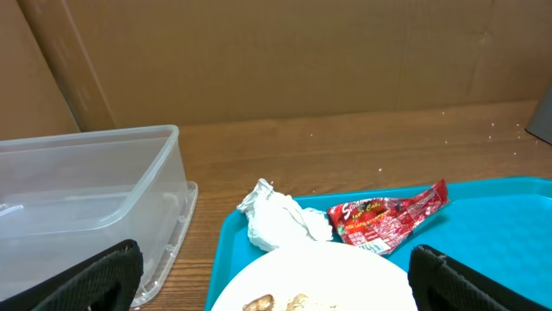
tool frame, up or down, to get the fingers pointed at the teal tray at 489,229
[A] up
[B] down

[B]

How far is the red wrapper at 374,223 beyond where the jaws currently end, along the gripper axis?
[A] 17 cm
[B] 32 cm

[A]

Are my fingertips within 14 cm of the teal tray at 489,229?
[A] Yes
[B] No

[B]

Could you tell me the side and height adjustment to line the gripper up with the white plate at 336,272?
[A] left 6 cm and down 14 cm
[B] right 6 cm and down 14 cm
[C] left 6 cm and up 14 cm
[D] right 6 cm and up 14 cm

[B]

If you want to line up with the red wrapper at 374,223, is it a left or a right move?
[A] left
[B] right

[B]

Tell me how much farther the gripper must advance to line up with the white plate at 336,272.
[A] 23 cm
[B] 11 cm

[B]

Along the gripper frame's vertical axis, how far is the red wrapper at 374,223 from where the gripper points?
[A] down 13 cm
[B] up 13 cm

[A]

